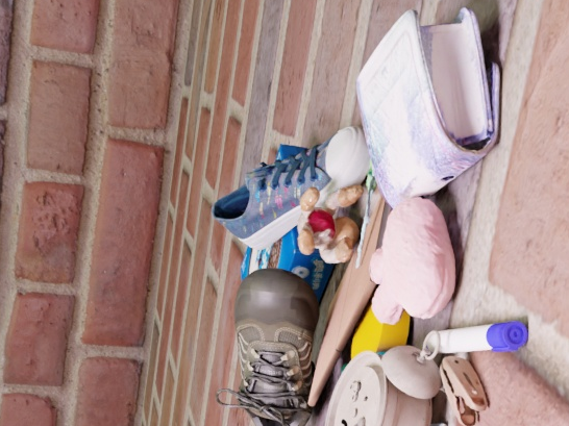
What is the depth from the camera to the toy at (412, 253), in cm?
80.2
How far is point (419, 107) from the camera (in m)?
0.758
